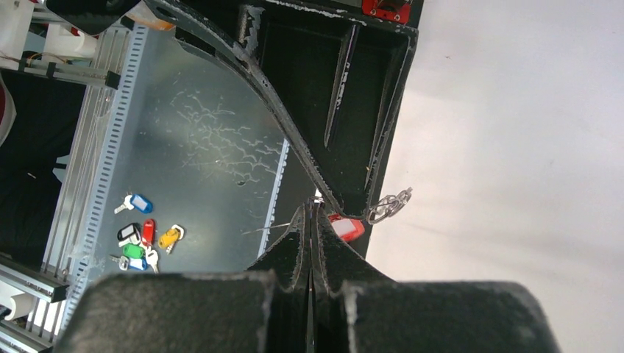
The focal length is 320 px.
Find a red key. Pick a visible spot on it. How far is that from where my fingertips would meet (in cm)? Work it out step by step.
Where the fingertips would meet: pixel (311, 212), depth ≈ 14.9 cm
Red key: pixel (148, 226), depth ≈ 56.6 cm
Ahead = object depth - fingertip depth = 56.6 - 14.9 = 41.7 cm
Right of the fingertips ≈ -29.7 cm
Down from the fingertips ≈ 7.2 cm
Distance = √(ahead² + right² + down²) = √(41.7² + (-29.7)² + 7.2²) = 51.7 cm
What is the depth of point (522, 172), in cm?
41.2
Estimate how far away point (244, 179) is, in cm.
52.0
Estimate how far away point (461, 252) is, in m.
0.425
